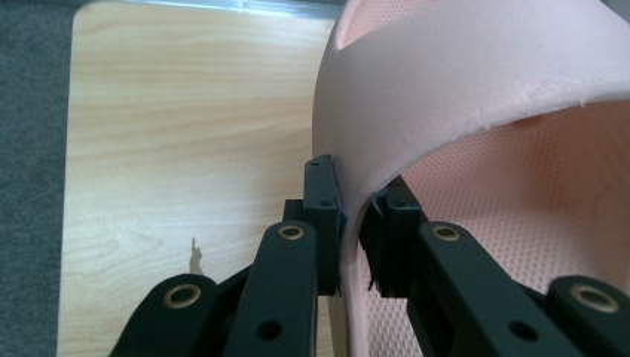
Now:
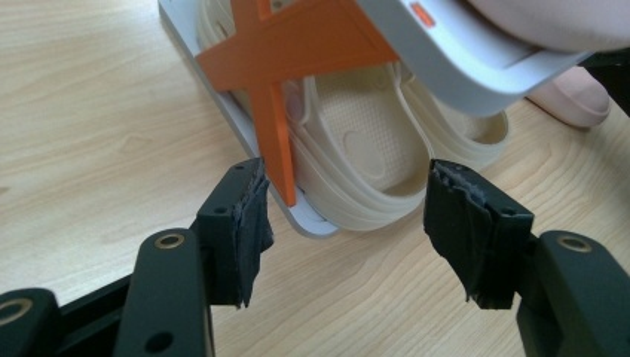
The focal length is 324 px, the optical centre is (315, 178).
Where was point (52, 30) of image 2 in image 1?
[311, 86]
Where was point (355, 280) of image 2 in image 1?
out of view
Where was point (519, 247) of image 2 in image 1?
on the gripper
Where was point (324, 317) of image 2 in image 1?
out of view
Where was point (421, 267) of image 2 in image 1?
out of view
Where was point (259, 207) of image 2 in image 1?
on the gripper
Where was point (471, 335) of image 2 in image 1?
out of view
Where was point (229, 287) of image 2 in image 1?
on the gripper
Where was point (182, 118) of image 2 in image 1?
hidden
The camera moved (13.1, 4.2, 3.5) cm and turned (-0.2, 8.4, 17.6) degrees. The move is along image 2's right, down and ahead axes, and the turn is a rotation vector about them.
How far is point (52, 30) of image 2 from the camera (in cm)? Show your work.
Match in image 1: (311, 86)
Lens distortion: small
Without the rotation = (311, 86) rotated by (0.2, -8.4, -17.6) degrees = (235, 96)
Parallax in x = 235 - 52 = 183 px
Pixels from centre = 235 - 315 = -80 px
Depth = (focal length × move right - pixels from centre × move ahead) / parallax = (324 × 13.1 - (-80) × 3.5) / 183 = (4244.4 - (-280)) / 183 = 4524.4 / 183 = 24.7 cm
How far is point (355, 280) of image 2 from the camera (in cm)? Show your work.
Match in image 1: out of view, so can't triangulate
Estimated depth ≈ 23.5 cm
